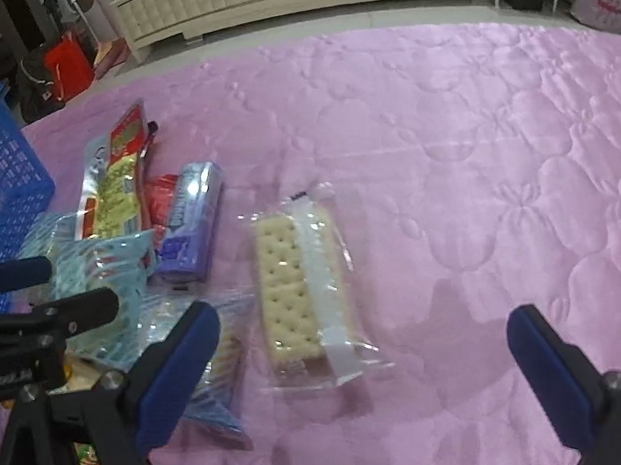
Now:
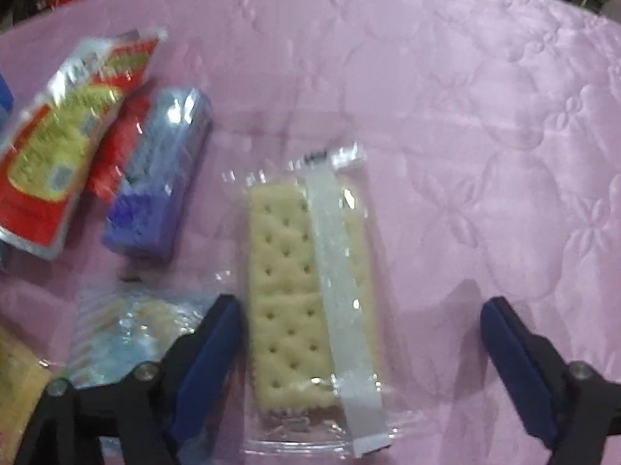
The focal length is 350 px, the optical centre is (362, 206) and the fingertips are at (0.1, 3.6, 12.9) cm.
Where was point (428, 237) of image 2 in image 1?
[385, 235]
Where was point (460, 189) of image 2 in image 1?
[408, 199]
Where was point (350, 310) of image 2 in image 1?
[327, 289]
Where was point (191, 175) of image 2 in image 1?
[214, 220]
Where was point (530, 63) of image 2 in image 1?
[466, 88]
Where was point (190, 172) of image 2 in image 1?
[213, 218]
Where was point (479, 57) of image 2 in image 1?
[419, 94]
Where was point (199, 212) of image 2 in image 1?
[222, 245]
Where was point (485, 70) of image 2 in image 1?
[425, 104]
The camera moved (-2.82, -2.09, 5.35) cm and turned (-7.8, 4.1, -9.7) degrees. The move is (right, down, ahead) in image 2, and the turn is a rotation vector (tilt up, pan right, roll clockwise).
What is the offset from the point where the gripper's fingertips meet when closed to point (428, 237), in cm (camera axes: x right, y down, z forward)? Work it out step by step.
Match in image 1: (385, 235)
Lens distortion: small
Without the rotation = (385, 235) rotated by (7.8, -4.1, 9.7) degrees = (359, 189)
Parallax in x = 359 - 428 = -69 px
Pixels from centre = 359 - 362 = -3 px
Depth = (focal length * move right - pixels from centre * move ahead) / parallax = (350 * (-2.82) - (-3) * 5.35) / (-69) = (-987 - (-16.05)) / (-69) = -970.95 / (-69) = 14.1 cm
Right of the camera = (x - centre x) * depth / focal length = (428 - 362) * 14.1 / 350 = 2.7 cm
Down from the camera = (y - centre y) * depth / focal length = (237 - 206) * 14.1 / 350 = 1.2 cm
From the fingertips = (right, down, depth) - fingertips = (2.7, 1.2, 14.1) - (0.1, 3.6, 12.9) = (2.6, -2.4, 1.2) cm
Between the fingers? no
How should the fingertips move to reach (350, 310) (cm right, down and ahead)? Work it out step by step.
Match in image 1: (327, 289)
Lens distortion: small
Without the rotation = (327, 289) rotated by (7.8, -4.1, 9.7) degrees = (293, 232)
Parallax in y = 232 - 310 = -78 px
Pixels from centre = 232 - 206 = 26 px
Depth = (focal length * move down - pixels from centre * move ahead) / parallax = (350 * (-2.09) - 26 * 5.35) / (-78) = (-731.5 - 139.1) / (-78) = -870.6 / (-78) = 11.2 cm
Right of the camera ~ -0.4 cm
Down from the camera ~ 3.5 cm
From the fingertips = (right, down, depth) - fingertips = (-0.4, 3.5, 11.2) - (0.1, 3.6, 12.9) = (-0.5, -0.1, -1.7) cm
Between the fingers? yes
